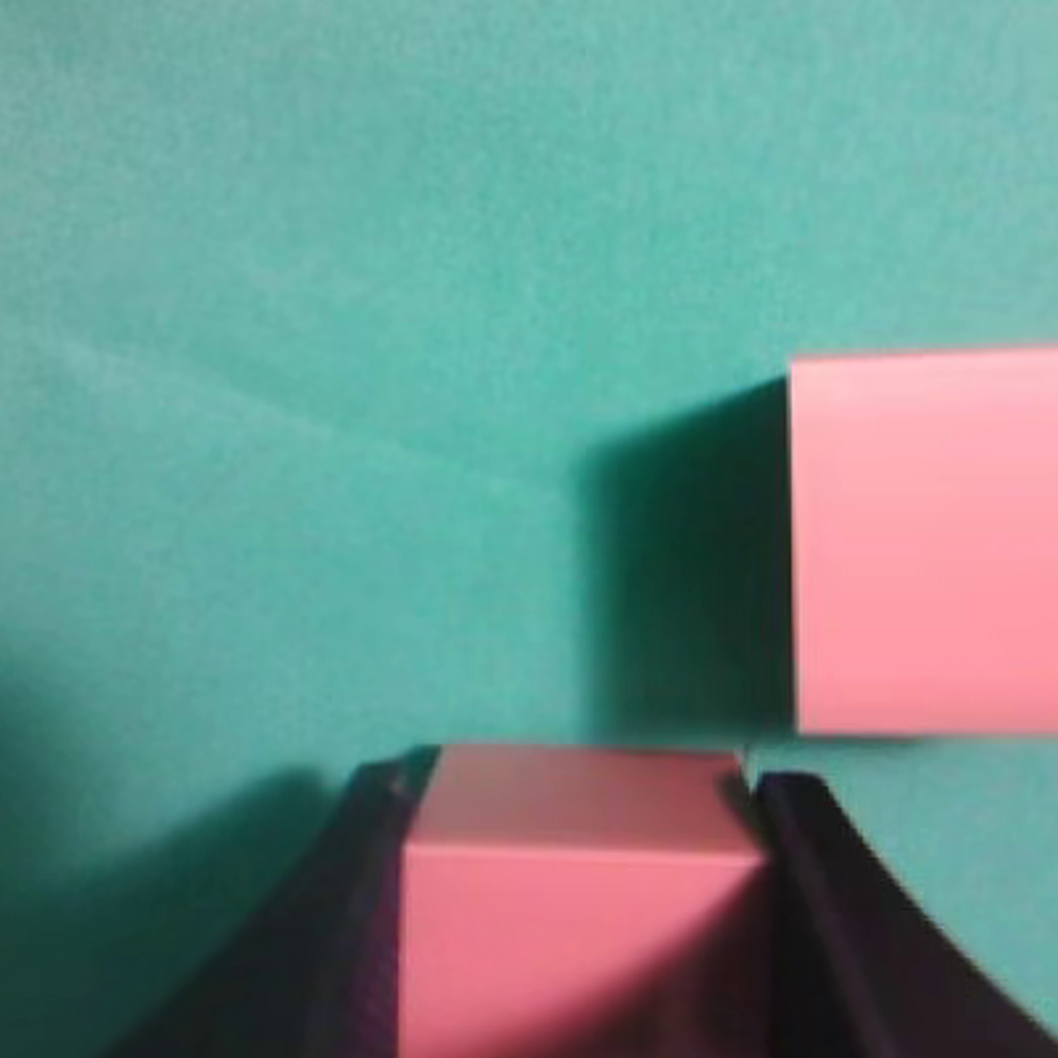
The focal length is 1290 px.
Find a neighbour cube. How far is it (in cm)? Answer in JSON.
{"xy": [1001, 542], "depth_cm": 9.9}
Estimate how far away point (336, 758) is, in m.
0.141
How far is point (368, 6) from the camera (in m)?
0.137
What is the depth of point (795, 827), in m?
0.103
